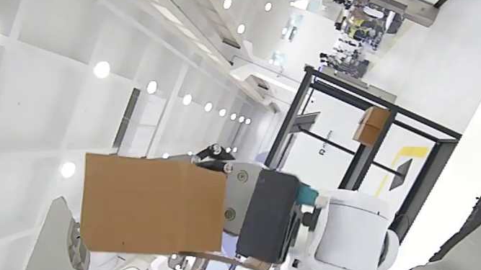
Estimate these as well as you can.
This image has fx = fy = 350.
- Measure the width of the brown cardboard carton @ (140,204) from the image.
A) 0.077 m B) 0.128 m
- A
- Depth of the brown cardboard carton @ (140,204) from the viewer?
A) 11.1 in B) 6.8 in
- A
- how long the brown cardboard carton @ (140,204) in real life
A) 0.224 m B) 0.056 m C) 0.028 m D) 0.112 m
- D
